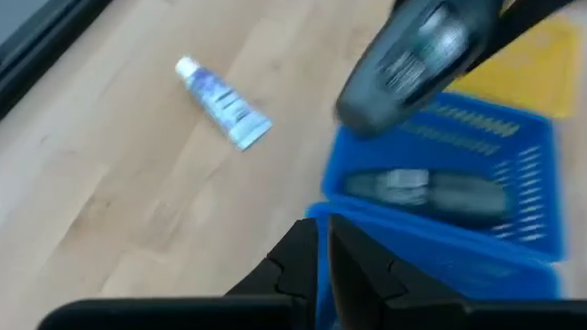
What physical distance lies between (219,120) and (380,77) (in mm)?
170

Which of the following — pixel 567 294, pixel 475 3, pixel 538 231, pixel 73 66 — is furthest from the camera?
pixel 73 66

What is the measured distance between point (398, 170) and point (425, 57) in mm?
117

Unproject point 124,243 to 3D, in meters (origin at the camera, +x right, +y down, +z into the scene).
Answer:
(-0.126, 0.058, 0.247)

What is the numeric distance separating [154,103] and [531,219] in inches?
12.27

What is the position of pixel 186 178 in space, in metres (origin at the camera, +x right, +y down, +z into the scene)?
(-0.088, 0.011, 0.274)

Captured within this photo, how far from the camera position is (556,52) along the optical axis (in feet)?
1.021

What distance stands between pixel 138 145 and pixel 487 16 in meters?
0.262

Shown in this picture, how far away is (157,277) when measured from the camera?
0.780 ft

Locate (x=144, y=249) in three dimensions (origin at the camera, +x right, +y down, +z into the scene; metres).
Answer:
(-0.110, 0.062, 0.246)

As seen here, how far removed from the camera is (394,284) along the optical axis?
6.3cm

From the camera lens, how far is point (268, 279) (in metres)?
0.064

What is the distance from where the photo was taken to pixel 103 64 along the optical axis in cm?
32.3

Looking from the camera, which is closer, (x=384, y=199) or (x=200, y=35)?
(x=384, y=199)

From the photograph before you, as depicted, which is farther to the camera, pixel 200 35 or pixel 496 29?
pixel 200 35

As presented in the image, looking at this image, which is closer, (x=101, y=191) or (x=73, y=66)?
(x=101, y=191)

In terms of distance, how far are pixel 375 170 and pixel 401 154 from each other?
43 mm

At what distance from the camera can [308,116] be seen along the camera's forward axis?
30.8 cm

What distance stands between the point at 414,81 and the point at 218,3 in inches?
11.39

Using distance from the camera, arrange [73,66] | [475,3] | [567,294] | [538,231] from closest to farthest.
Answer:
[475,3] < [538,231] < [567,294] < [73,66]

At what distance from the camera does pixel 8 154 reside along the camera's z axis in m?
0.274

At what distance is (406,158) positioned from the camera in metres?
0.293

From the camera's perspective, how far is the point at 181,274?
239 mm
